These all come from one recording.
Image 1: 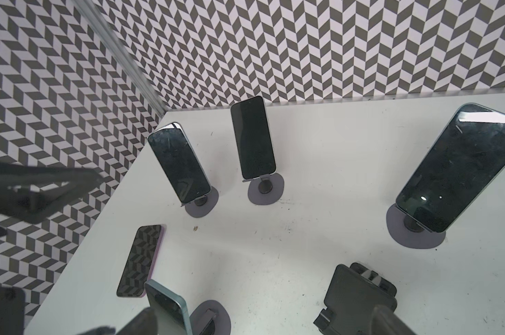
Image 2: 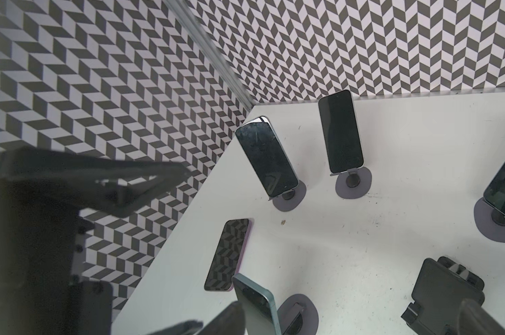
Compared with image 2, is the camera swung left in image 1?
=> No
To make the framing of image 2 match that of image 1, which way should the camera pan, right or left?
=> Right
